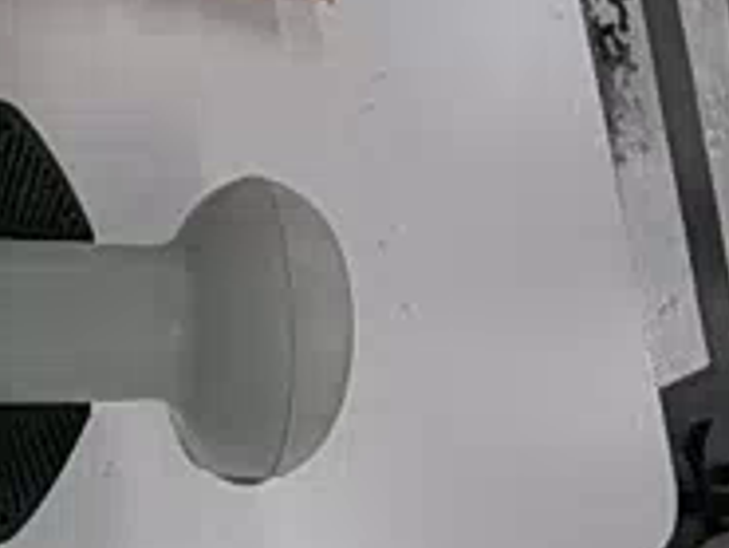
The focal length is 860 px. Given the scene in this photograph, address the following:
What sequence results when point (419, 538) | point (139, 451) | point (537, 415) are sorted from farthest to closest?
1. point (537, 415)
2. point (419, 538)
3. point (139, 451)

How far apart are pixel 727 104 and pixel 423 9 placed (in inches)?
119.79

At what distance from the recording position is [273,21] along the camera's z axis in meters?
0.332

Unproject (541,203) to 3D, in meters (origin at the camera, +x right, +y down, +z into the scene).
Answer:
(0.095, -0.037, 0.461)

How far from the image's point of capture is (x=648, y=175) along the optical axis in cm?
249.6

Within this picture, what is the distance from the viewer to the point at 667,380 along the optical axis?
7.748 ft

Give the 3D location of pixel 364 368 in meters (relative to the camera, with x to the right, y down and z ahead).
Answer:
(0.000, 0.037, 0.335)

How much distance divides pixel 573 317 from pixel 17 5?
321 millimetres

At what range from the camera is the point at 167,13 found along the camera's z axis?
0.962 feet

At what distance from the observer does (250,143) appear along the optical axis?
1.023 ft

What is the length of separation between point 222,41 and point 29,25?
74mm

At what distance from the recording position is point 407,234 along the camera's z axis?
1.216ft

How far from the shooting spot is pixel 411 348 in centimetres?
36.1

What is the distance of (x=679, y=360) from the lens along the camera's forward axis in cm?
244.6

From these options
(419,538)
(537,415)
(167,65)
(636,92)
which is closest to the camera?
(167,65)

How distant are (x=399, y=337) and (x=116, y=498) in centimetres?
14.5

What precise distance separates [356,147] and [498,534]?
184mm

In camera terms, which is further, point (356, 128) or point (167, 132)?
point (356, 128)

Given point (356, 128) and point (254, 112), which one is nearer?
point (254, 112)

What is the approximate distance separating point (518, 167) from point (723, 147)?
2835 millimetres

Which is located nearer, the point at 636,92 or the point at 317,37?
the point at 317,37

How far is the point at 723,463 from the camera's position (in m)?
2.466

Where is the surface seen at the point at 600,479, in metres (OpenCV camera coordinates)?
(0.128, 0.112, 0.462)
